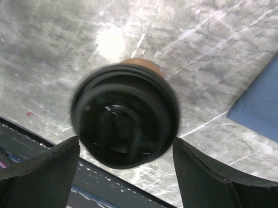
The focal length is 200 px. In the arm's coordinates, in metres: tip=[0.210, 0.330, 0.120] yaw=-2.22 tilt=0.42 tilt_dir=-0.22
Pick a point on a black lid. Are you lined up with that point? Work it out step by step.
Black lid: at (125, 120)
Where the gripper would land: (125, 142)
Gap right in the picture ~ 0.000 m
Gap up in the picture ~ 0.018 m
Picture right, in the arm's axes = (cos(yaw), sin(yaw)) = (cos(-2.22), sin(-2.22)) = (-0.605, -0.797)
Picture up, in the arm's axes = (-sin(yaw), cos(yaw)) = (0.797, -0.605)
Move = gap right * picture right + gap up * picture up = 0.000 * (-0.605, -0.797) + 0.018 * (0.797, -0.605) = (0.014, -0.011) m
Goal = tip + move = (0.210, 0.330) + (0.014, -0.011) = (0.224, 0.319) m
Distance to move = sqrt(0.014**2 + (-0.011)**2) = 0.018 m
Lined up (within 0.02 m)? 0.018 < 0.02, so yes
